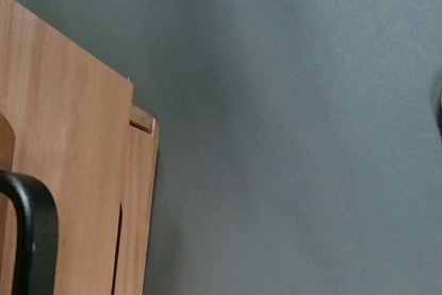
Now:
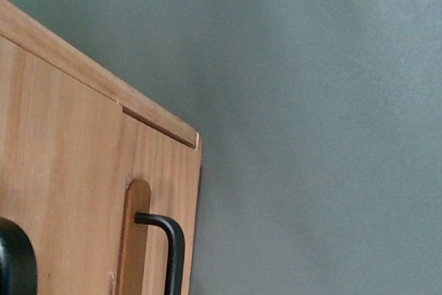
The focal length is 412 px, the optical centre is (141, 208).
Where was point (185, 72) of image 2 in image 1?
[145, 63]
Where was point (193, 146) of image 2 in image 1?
[149, 131]
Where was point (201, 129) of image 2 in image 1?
[159, 116]
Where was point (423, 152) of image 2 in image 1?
[353, 137]
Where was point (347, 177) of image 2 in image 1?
[286, 160]
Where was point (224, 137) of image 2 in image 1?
[178, 123]
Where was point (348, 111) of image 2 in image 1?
[289, 98]
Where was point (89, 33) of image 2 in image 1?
[61, 26]
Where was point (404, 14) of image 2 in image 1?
[339, 9]
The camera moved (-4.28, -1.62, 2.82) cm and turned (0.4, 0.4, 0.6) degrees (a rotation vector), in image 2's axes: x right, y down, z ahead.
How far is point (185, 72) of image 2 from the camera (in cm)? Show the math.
Match in image 1: (145, 63)
Lens distortion: small
Corrected for the turn = (145, 63) rotated by (-0.4, -0.4, -0.6) degrees = (141, 66)
Shift in x = 141 - 185 = -44 px
Pixels from centre = 141 - 141 = 0 px
Depth = (focal length * move right - pixels from centre * move ahead) / shift = (412 * (-4.28) - 0 * 2.82) / (-44) = (-1763.36 - 0) / (-44) = -1763.36 / (-44) = 40.1 cm
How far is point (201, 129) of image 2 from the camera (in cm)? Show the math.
Match in image 1: (159, 116)
Lens distortion: small
Corrected for the turn = (159, 116) rotated by (-0.4, -0.4, -0.6) degrees = (155, 119)
Shift in x = 155 - 201 = -46 px
Pixels from centre = 155 - 141 = 14 px
Depth = (focal length * move right - pixels from centre * move ahead) / shift = (412 * (-4.28) - 14 * 2.82) / (-46) = (-1763.36 - 39.48) / (-46) = -1802.84 / (-46) = 39.2 cm
